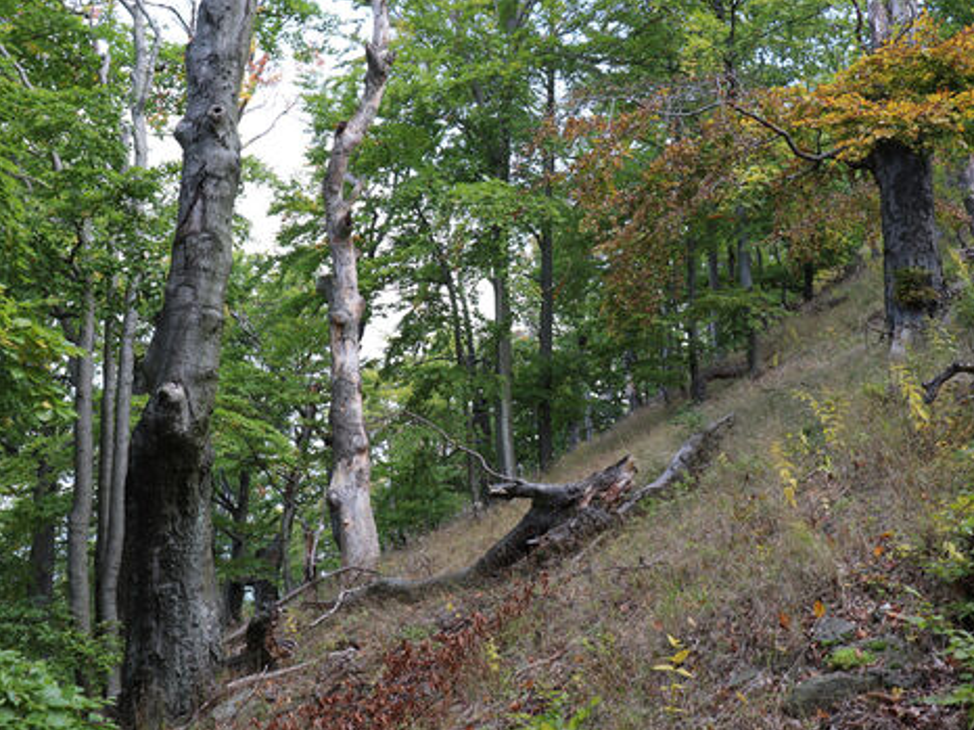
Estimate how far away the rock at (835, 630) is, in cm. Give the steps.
Edge pixels: (813, 631), (856, 629)
Real span ~ 24.5 cm
Apparent span = sqrt((856 - 813)**2 + (631 - 629)**2) = 43 px
Focal length ~ 680 px
Distance = focal length * real span / apparent span = 680 * 24.5 / 43 = 387.4 cm
